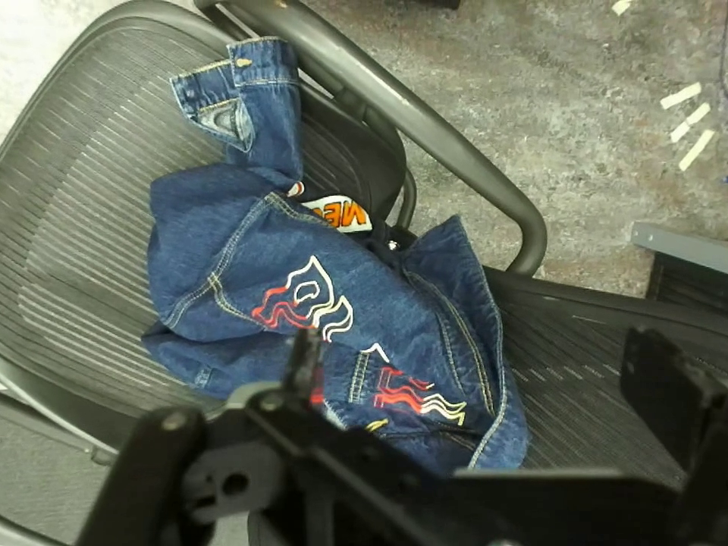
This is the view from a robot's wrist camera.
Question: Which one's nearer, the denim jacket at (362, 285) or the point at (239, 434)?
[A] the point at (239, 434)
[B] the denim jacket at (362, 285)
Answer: [A] the point at (239, 434)

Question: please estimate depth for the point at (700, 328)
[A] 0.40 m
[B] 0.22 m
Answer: [A] 0.40 m

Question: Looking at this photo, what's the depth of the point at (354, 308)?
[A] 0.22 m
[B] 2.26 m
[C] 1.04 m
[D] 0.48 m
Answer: [D] 0.48 m

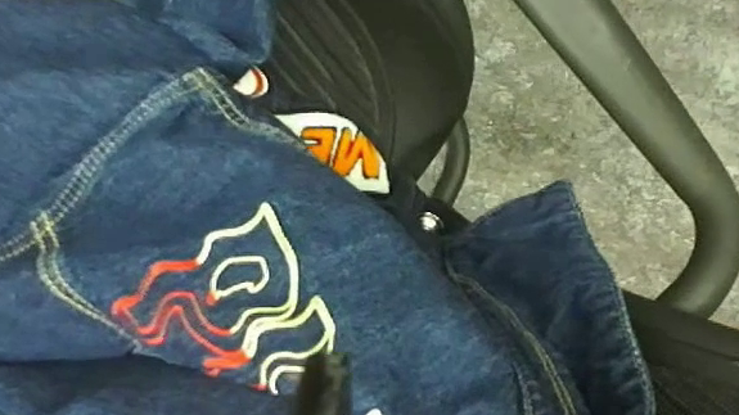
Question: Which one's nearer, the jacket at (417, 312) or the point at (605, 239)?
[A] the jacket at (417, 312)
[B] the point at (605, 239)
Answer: [A] the jacket at (417, 312)

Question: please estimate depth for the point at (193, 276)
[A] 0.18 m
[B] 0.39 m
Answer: [B] 0.39 m

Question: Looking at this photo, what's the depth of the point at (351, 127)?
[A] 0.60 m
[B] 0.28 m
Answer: [A] 0.60 m

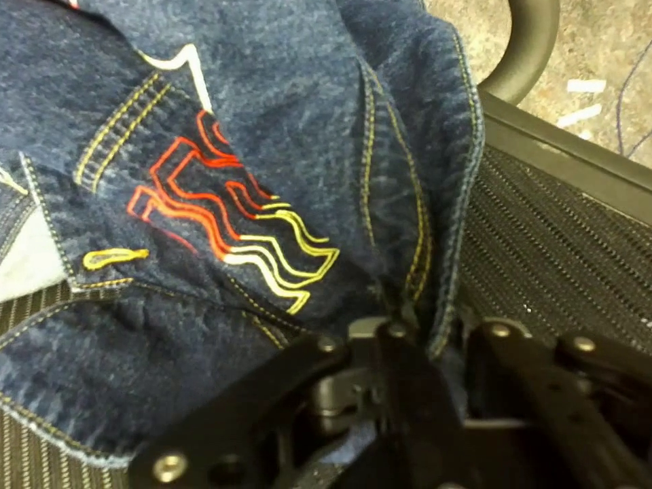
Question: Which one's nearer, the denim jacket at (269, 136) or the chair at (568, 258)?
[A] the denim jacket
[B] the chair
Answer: [A] the denim jacket

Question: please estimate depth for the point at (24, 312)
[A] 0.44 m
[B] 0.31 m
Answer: [B] 0.31 m

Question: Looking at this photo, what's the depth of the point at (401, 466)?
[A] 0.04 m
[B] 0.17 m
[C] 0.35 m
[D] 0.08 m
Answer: [D] 0.08 m

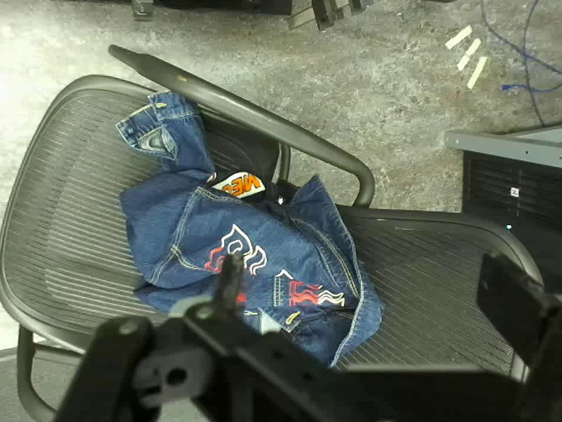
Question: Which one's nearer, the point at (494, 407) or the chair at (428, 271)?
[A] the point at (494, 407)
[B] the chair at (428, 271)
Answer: [A] the point at (494, 407)

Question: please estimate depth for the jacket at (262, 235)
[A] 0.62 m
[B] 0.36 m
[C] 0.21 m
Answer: [A] 0.62 m

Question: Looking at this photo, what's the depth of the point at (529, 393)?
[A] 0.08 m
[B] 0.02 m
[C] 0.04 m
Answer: [A] 0.08 m

